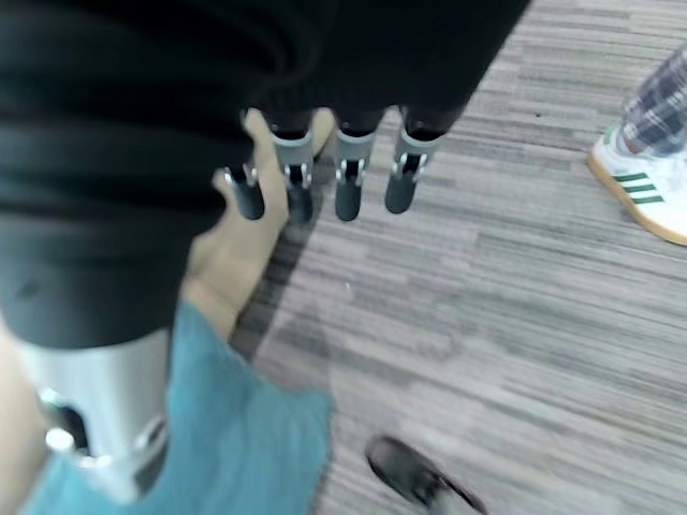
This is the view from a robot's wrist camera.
How far from the camera would you say the spot at (547, 311) is, in inches?
Answer: 22.5
How far off is the spot at (476, 224) from the spot at (634, 432), in inches?
Answer: 15.8
Distance from the spot at (547, 311) to the spot at (275, 292), in inches?
Answer: 19.4
